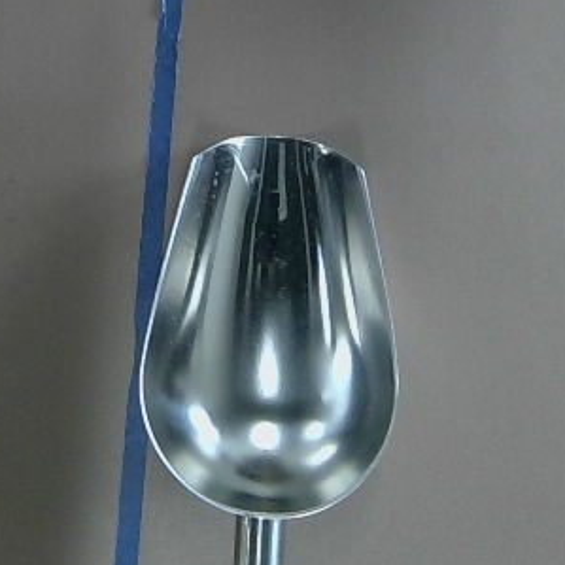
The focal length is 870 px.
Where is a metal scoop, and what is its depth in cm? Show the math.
Position in the image: (267, 325)
Edges: (140, 376), (395, 376)
Apparent size = 395 - 140 = 255 px
Physical size ≈ 10.2 cm
Distance = focal length · physical size / apparent size = 870 · 10.2 / 255 = 34.8 cm
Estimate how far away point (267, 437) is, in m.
0.345
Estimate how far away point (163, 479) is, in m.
0.375
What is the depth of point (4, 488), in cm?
37.9
